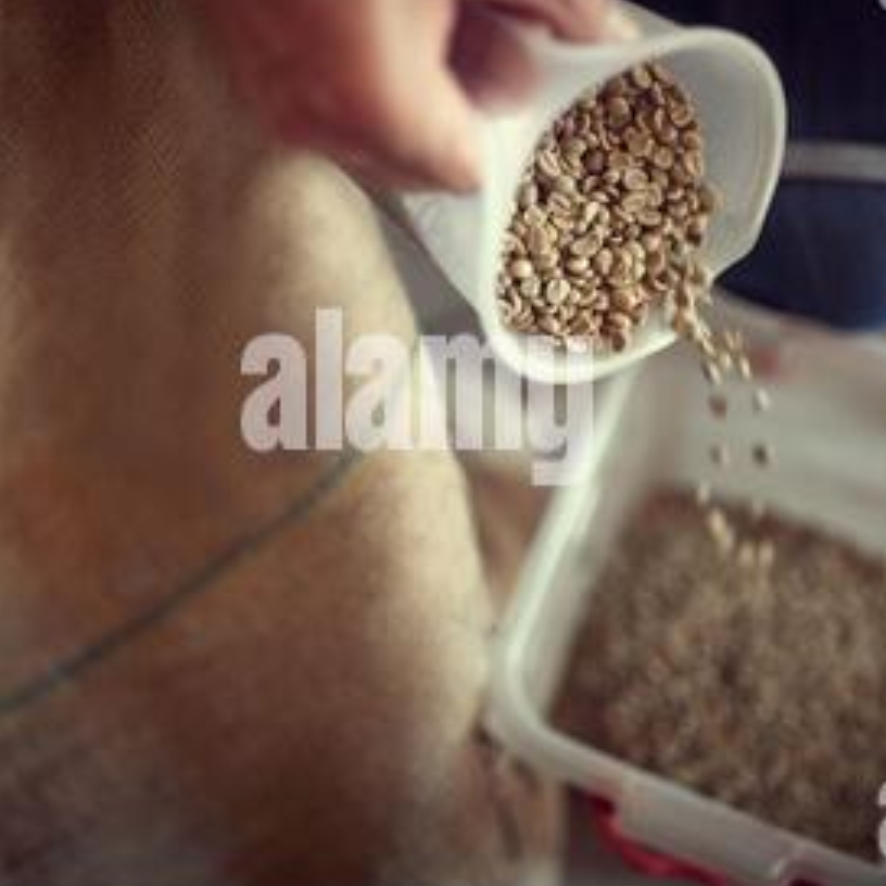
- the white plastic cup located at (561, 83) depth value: 60 centimetres
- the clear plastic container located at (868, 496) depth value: 98 centimetres
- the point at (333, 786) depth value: 84 centimetres
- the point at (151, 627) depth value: 81 centimetres
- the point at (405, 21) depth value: 58 centimetres
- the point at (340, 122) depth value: 59 centimetres
